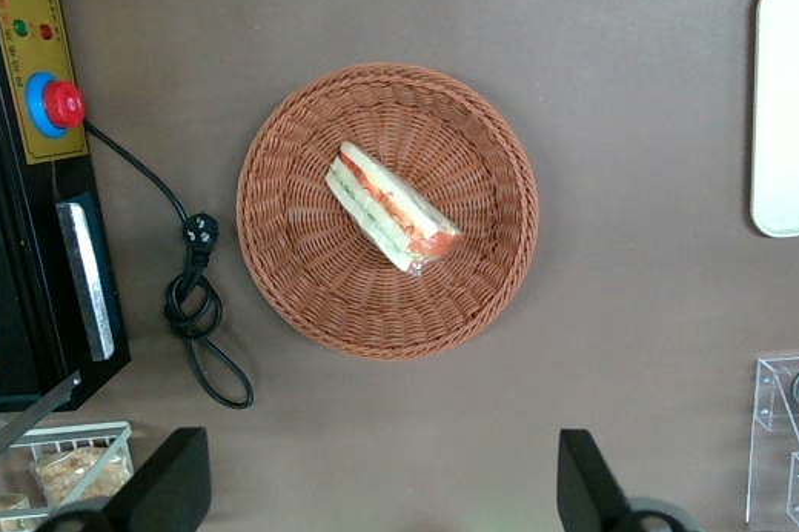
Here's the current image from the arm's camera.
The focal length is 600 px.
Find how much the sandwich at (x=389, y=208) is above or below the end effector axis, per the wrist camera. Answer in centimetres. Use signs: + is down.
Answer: -2.4
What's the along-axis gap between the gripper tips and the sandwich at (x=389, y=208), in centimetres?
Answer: 37.7
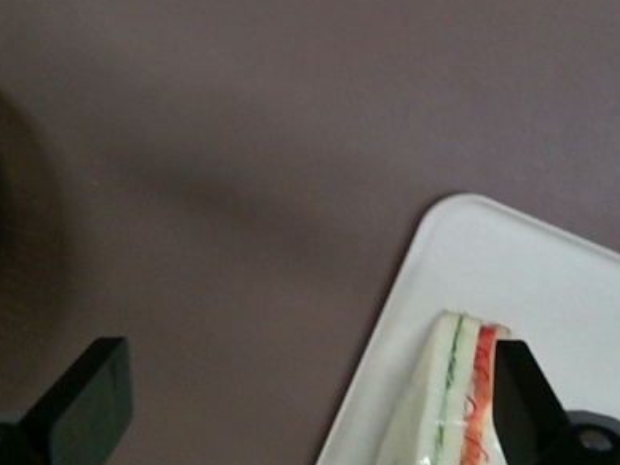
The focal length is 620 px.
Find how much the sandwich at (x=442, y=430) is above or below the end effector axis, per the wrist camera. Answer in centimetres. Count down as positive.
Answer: 14.4
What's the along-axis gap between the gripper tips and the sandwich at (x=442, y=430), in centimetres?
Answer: 17.7
